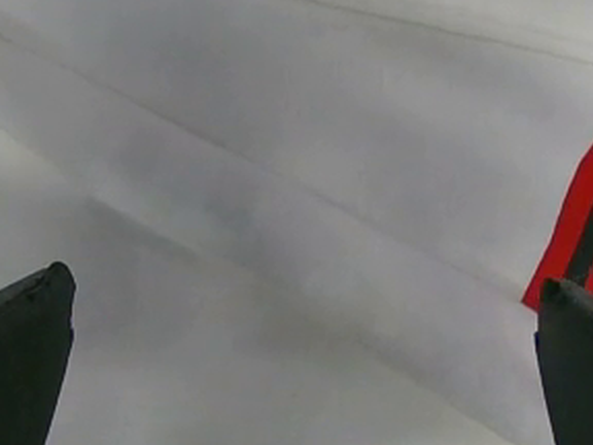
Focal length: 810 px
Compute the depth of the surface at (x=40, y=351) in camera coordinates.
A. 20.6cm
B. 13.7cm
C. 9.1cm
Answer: B
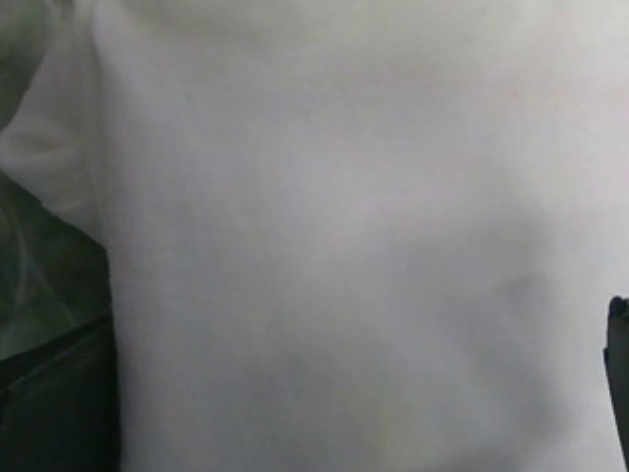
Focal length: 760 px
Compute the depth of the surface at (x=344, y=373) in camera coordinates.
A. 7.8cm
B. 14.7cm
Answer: B
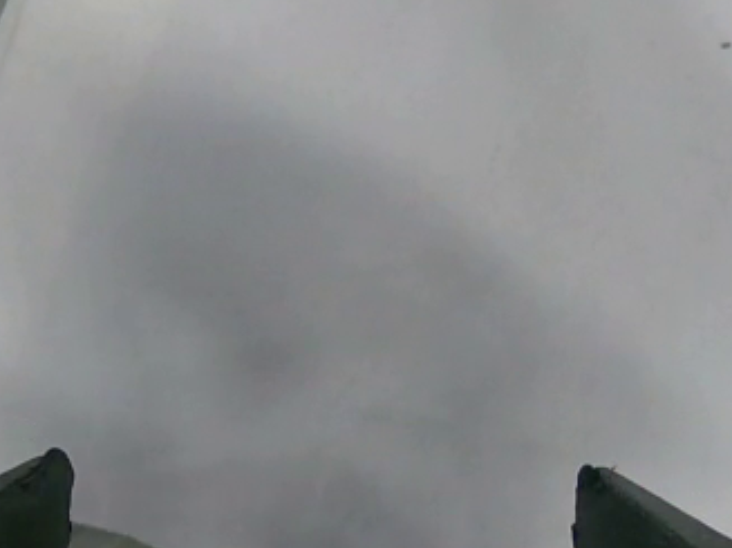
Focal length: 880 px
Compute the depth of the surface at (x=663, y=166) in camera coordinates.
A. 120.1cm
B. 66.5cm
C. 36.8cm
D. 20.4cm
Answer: D
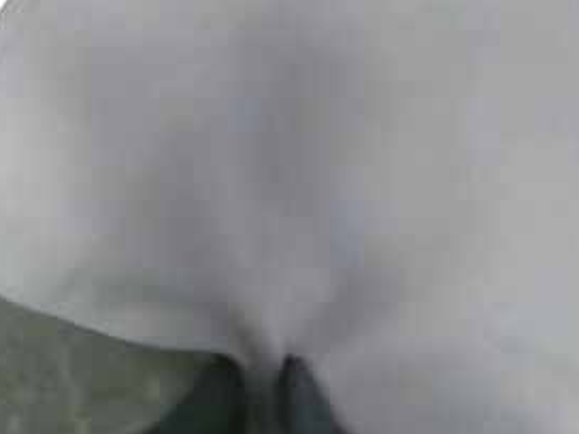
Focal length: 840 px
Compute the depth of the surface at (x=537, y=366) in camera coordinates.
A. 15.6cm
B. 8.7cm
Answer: A
